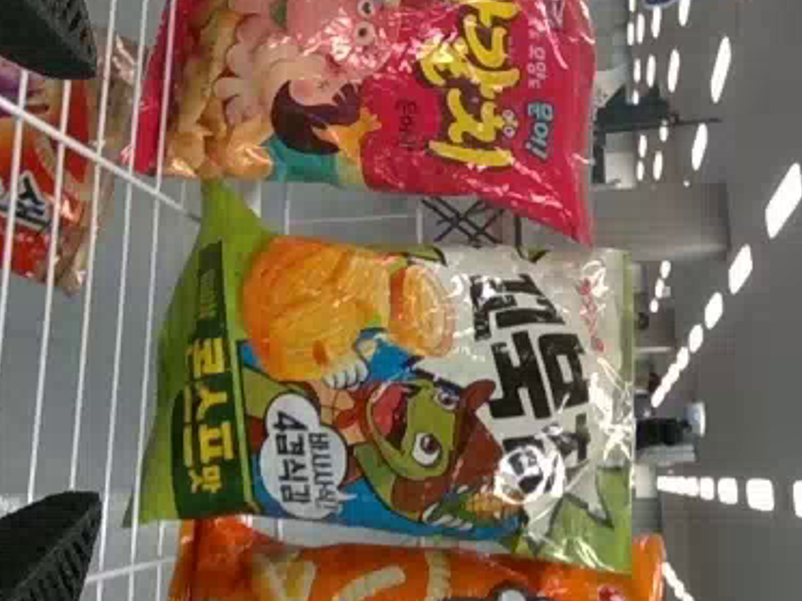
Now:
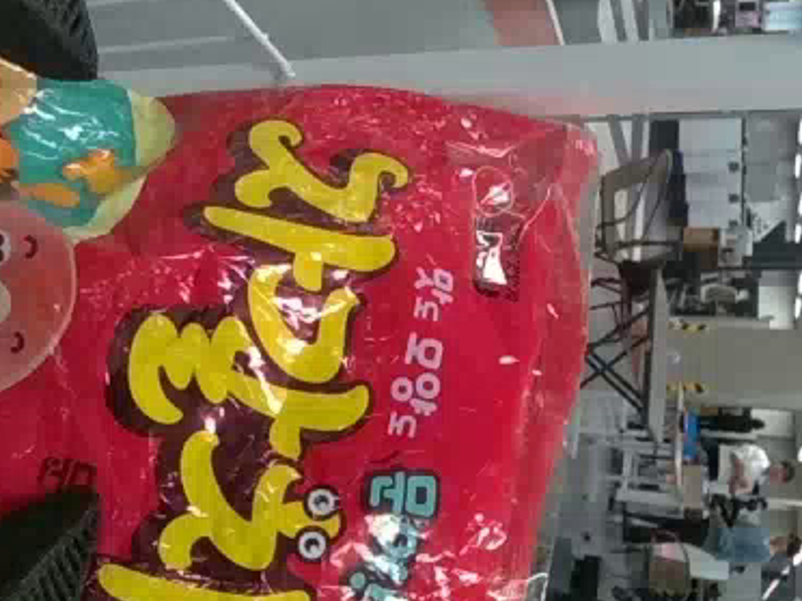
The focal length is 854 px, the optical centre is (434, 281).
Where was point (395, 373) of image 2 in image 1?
[527, 61]
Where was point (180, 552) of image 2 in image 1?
[458, 136]
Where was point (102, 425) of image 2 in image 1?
[413, 85]
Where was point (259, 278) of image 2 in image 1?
[467, 21]
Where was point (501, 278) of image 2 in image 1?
[558, 24]
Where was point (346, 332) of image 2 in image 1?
[503, 45]
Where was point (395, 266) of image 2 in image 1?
[518, 15]
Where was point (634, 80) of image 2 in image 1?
out of view
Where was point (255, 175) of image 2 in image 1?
out of view
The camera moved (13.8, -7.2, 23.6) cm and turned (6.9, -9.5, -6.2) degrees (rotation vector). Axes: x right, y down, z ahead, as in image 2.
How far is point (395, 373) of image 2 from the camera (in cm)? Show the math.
In image 1: (527, 61)
Lens distortion: small
Without the rotation = (527, 61) rotated by (-6.9, 9.5, 6.2) degrees = (689, 181)
Disparity in x = 689 − 395 = 294 px
Pixels from centre = 689 − 434 = 255 px
Depth = (focal length × move right − pixels from centre × move ahead) ÷ disparity = (854 × 13.8 − 255 × 23.6) ÷ 294 = (11785.2 − 6018) ÷ 294 = 5767.2 ÷ 294 = 19.6 cm
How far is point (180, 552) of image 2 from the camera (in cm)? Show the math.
In image 1: (458, 136)
Lens distortion: small
Without the rotation = (458, 136) rotated by (-6.9, 9.5, 6.2) degrees = (611, 250)
Disparity in x = 611 − 180 = 431 px
Pixels from centre = 611 − 434 = 177 px
Depth = (focal length × move right − pixels from centre × move ahead) ÷ disparity = (854 × 13.8 − 177 × 23.6) ÷ 431 = (11785.2 − 4177.2) ÷ 431 = 7608 ÷ 431 = 17.7 cm
